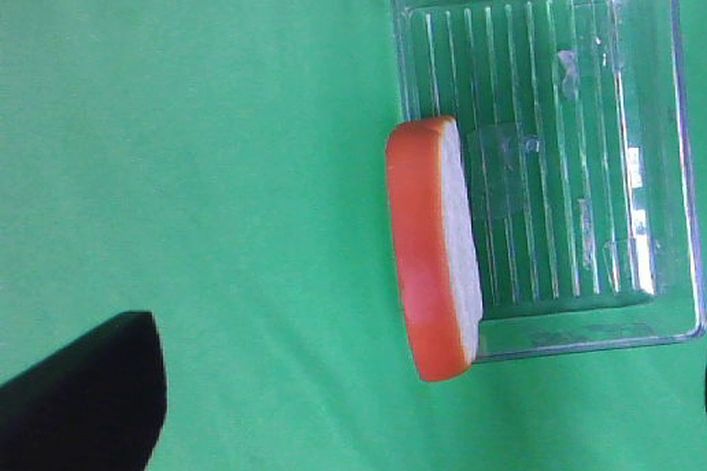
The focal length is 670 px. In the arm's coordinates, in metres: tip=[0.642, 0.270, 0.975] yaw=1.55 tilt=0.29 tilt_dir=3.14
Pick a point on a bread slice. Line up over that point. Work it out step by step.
Bread slice: pixel (436, 267)
Spot straight below the gripper: (430, 244)
Offset right in the picture: about 0.002 m
Offset up in the picture: about -0.008 m
Picture right, in the arm's axes = (cos(yaw), sin(yaw)) = (cos(1.55), sin(1.55)) = (0.021, 1.000)
Picture up, in the arm's axes = (-sin(yaw), cos(yaw)) = (-1.000, 0.021)
Move = offset right * picture right + offset up * picture up = 0.002 * (0.021, 1.000) + (-0.008) * (-1.000, 0.021) = (0.008, 0.002) m
Goal = tip + move = (0.642, 0.270) + (0.008, 0.002) = (0.650, 0.272) m
Distance to move = sqrt(0.008^2 + 0.002^2) = 0.008 m
Lined up before moving (within 0.02 m)? 0.008 < 0.02, so yes
